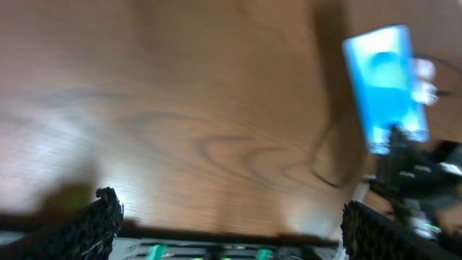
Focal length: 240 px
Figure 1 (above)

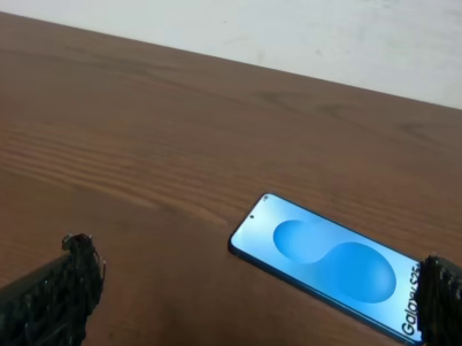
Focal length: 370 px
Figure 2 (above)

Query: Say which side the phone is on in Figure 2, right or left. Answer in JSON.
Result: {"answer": "right"}
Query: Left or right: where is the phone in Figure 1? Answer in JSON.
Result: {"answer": "right"}
